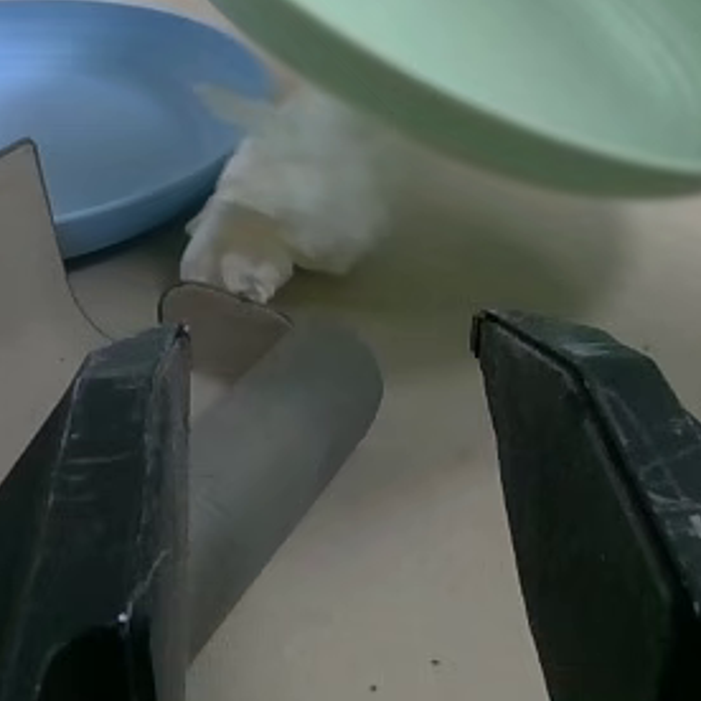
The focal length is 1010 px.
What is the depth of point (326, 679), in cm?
17.6
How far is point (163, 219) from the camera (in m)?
0.28
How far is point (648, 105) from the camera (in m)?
0.29
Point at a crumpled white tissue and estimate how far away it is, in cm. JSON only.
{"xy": [290, 191], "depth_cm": 26.8}
